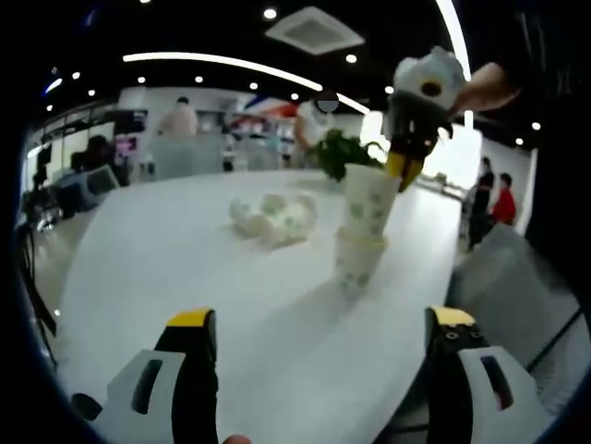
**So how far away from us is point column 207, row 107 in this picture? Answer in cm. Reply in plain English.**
Somewhere near 371 cm.

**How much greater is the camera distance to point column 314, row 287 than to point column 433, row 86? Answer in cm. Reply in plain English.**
Just about 14 cm.

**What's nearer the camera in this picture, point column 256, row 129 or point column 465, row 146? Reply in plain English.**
Pretty sure it's point column 465, row 146.

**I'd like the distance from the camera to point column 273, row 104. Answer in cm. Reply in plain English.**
Estimated at 476 cm.

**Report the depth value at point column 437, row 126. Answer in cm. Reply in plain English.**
Point column 437, row 126 sits about 19 cm away.

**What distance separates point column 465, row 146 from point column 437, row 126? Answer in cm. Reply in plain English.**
approx 526 cm

